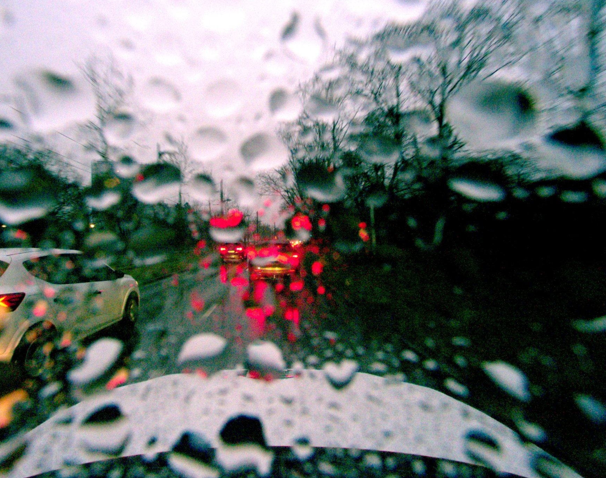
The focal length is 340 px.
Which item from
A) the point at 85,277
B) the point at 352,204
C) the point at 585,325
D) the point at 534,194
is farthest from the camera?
the point at 352,204

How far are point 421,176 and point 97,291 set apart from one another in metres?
11.8

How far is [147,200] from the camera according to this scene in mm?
40542

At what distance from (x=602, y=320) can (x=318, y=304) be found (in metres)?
6.98

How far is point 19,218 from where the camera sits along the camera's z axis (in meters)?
37.6

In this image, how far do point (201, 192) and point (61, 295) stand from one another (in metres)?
29.5

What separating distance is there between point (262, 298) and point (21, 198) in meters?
37.3

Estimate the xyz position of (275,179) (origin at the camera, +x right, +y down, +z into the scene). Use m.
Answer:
(-2.92, -5.93, 34.17)

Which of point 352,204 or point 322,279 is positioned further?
point 352,204

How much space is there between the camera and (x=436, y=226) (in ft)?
48.9

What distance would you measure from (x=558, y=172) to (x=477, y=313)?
6.84 metres

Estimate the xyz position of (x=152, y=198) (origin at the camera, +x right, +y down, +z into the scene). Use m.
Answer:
(-19.13, -5.13, 40.87)

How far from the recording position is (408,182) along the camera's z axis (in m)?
14.8

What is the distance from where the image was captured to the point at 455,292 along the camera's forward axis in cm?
819

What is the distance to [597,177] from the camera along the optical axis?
30.9 ft

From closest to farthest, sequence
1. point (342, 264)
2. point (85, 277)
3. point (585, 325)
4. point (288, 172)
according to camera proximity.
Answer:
point (85, 277), point (585, 325), point (342, 264), point (288, 172)

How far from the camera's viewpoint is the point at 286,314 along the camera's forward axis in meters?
11.1

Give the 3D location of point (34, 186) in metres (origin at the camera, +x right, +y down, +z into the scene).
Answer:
(-17.75, -3.44, 20.28)

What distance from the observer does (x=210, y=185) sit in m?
31.8

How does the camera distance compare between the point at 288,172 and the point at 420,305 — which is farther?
the point at 288,172

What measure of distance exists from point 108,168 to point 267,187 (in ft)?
73.4

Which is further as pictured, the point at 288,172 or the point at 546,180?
the point at 288,172

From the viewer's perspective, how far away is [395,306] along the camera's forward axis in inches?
271
